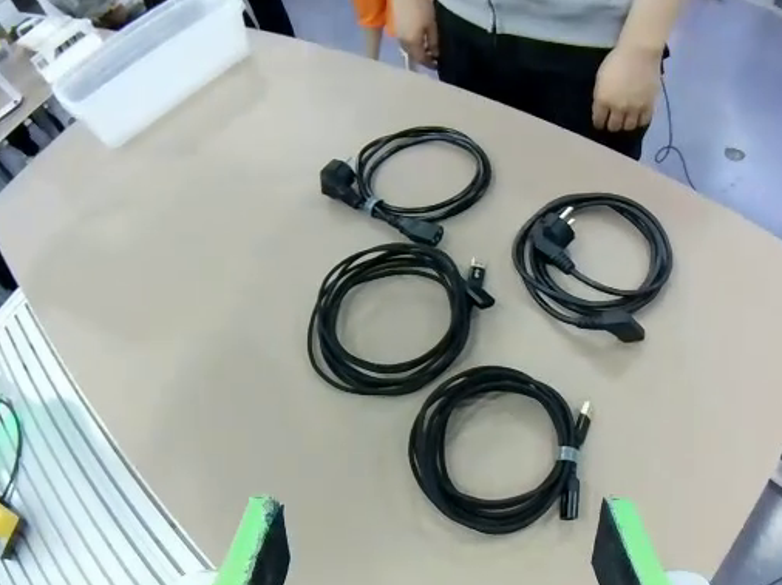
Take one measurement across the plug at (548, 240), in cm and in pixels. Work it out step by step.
Actual span ~ 3.7 cm
Opposite edges: (532, 240), (571, 240)
Apparent span = 571 - 532 = 39 px
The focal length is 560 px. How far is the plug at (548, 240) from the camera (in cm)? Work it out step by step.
Distance = focal length * actual span / apparent span = 560 * 3.7 / 39 = 53.1 cm
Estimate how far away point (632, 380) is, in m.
0.463
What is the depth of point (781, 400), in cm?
43.1
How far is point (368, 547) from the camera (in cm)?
43.1
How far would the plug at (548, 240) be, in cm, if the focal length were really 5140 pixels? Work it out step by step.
Distance = focal length * actual span / apparent span = 5140 * 3.7 / 39 = 487.6 cm
